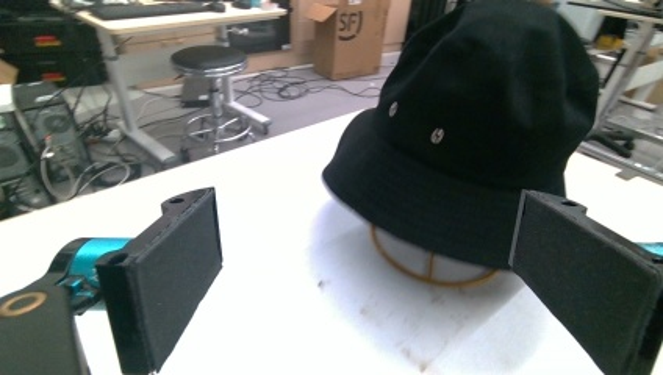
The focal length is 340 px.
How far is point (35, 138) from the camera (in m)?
1.30
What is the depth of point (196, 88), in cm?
223.3
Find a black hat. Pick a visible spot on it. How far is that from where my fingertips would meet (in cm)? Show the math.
Where the fingertips would meet: at (360, 210), depth ≈ 11.4 cm
Black hat: at (468, 136), depth ≈ 25.3 cm
Ahead = object depth - fingertip depth = 25.3 - 11.4 = 13.9 cm
Right of the fingertips ≈ 9.3 cm
Down from the fingertips ≈ -4.6 cm
Distance = √(ahead² + right² + down²) = √(13.9² + 9.3² + (-4.6)²) = 17.3 cm
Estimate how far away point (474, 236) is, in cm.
26.2
